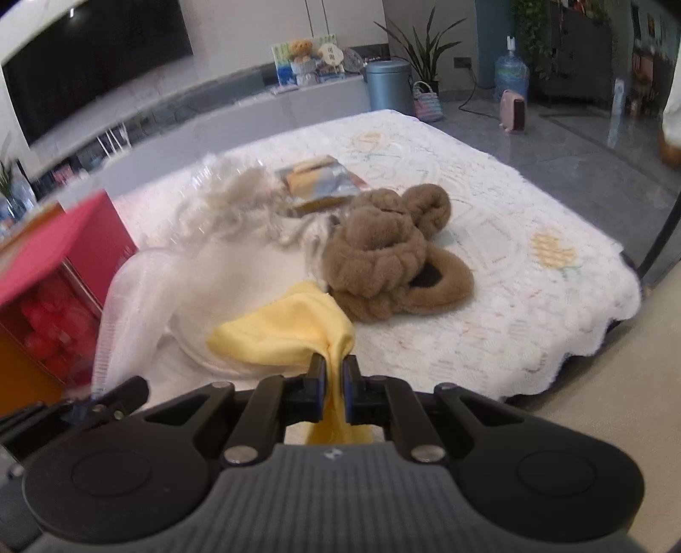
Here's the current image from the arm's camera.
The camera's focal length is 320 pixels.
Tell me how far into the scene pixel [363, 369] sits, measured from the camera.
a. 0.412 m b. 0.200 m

b

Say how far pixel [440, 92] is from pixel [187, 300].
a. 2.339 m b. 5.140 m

a

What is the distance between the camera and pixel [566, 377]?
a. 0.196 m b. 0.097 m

a

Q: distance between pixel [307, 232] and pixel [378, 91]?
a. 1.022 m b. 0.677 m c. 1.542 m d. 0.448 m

c

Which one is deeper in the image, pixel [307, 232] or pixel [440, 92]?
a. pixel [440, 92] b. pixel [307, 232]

a

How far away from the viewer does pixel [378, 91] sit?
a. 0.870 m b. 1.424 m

b

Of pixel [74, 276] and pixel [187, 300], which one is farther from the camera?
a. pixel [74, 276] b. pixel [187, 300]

b

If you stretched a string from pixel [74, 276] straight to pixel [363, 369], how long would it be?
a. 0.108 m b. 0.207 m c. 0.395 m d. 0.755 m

b

